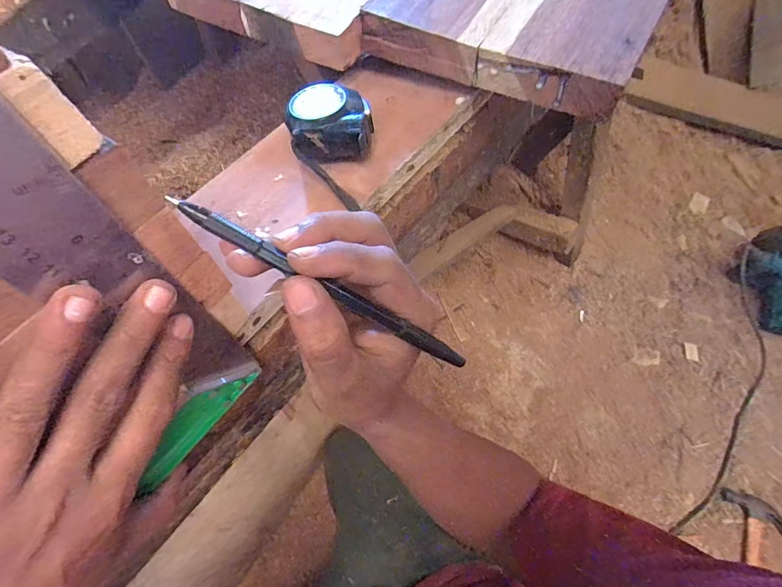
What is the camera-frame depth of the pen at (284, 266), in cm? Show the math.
Edges: (165, 195), (465, 365)
Actual size across the line of sight ≈ 15.7 cm
Apparent size = sqrt((465 - 165)^2 + (365 - 195)^2) = 345 px
Focal length ≈ 420 px
Distance from the camera = focal length * actual size / apparent size = 420 * 15.7 / 345 = 19.1 cm
